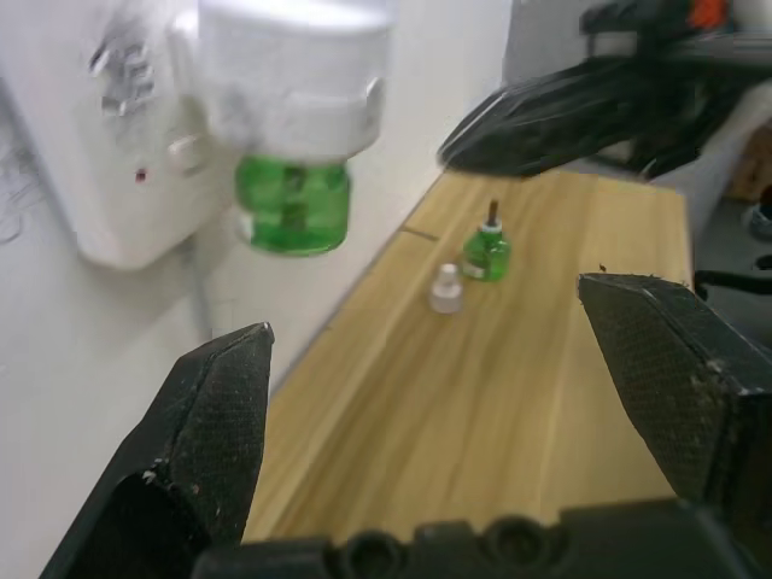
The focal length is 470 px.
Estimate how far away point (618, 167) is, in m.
0.178
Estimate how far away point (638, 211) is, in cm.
59.0
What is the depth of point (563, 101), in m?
0.150
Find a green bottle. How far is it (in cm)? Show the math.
Pixel: (486, 252)
Edges: (469, 239), (507, 242)
Size in the image = sqrt((507 - 469)**2 + (242 - 239)**2) = 38 px
True size ~ 3.5 cm
Depth = focal length * true size / size in the image = 470 * 3.5 / 38 = 43.3 cm
